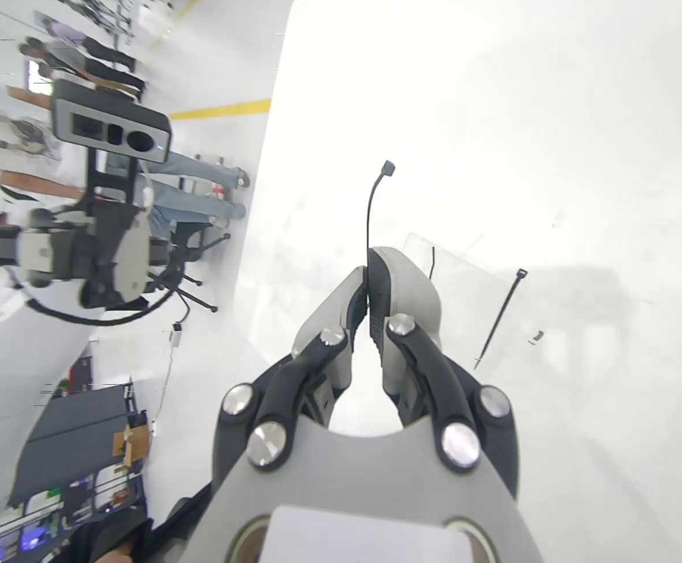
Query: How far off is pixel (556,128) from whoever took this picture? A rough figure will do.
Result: 16 centimetres
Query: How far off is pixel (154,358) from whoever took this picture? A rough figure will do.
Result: 373 centimetres
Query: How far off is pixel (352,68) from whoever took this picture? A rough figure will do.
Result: 30 centimetres
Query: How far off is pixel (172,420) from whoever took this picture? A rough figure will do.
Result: 322 centimetres
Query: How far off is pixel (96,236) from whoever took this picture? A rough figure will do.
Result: 19 centimetres
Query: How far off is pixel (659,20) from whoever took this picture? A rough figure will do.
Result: 12 centimetres
